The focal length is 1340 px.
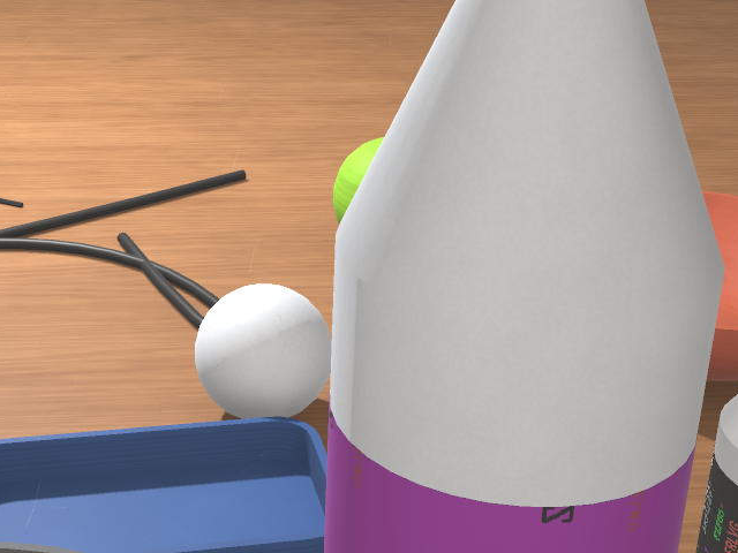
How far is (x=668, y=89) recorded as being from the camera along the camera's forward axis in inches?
9.61

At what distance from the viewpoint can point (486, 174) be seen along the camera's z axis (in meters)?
0.232

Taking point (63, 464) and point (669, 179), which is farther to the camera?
point (63, 464)

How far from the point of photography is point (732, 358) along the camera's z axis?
565 mm

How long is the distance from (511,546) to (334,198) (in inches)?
18.42

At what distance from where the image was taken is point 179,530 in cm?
48.1

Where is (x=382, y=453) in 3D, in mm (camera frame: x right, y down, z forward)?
(3, 34, 255)

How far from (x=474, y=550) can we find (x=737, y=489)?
180 millimetres

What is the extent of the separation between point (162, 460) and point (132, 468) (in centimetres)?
1.2

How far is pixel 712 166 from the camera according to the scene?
2.879ft

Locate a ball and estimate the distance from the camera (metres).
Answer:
(263, 351), 0.525 metres

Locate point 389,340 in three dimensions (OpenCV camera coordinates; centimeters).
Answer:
(0.4, 1.2, 24.4)

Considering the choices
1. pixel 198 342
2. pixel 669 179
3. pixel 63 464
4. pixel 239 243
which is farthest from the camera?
pixel 239 243

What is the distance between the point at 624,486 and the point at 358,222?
0.229 ft

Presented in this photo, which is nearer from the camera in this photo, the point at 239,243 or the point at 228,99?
the point at 239,243

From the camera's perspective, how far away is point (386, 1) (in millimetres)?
1272

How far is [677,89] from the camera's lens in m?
1.039

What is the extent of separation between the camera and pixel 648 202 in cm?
23.5
